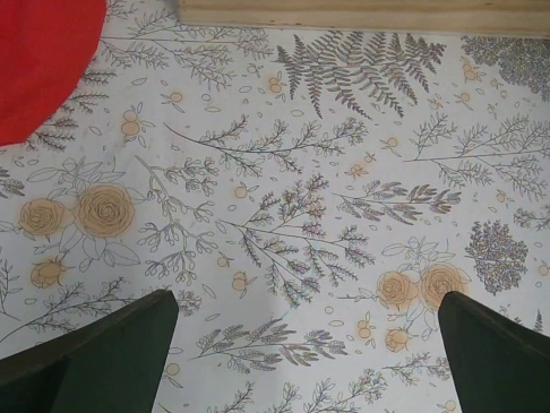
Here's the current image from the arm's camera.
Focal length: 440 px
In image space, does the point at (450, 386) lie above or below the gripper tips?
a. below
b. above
a

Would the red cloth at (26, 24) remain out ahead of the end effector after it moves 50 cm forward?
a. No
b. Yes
a

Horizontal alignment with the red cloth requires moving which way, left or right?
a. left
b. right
a

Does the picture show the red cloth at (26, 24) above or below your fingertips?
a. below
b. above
b

